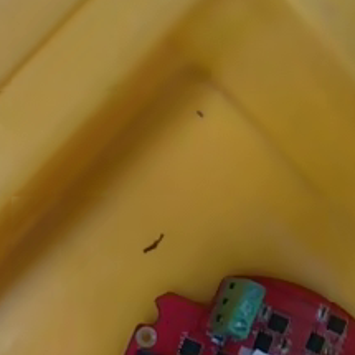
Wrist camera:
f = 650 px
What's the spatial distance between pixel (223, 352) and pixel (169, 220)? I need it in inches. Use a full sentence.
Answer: As the crow flies, pixel (223, 352) to pixel (169, 220) is 1.7 in.
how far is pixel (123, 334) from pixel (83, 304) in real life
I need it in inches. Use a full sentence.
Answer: The actual distance between pixel (83, 304) and pixel (123, 334) is close to 0.6 in.
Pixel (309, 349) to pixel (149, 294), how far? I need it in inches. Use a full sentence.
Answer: The segment joining pixel (309, 349) and pixel (149, 294) has a length of 2.0 in.
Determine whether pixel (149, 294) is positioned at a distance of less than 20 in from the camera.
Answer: yes
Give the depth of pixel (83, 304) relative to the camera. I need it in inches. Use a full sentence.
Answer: In this image, the depth of pixel (83, 304) is roughly 7.4 in.
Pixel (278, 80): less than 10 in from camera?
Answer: yes
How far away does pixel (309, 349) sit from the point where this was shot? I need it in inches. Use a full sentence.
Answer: The distance between the lens and pixel (309, 349) is 7.6 in.
